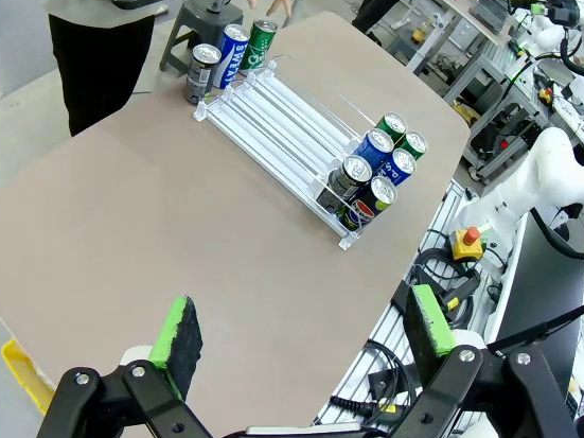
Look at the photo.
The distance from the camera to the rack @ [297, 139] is 0.765 m.
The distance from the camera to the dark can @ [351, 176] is 0.601 m.
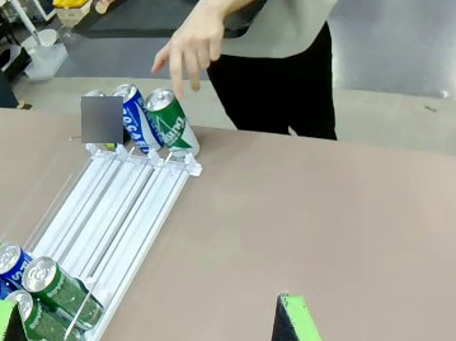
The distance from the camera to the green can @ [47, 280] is 0.552 m.
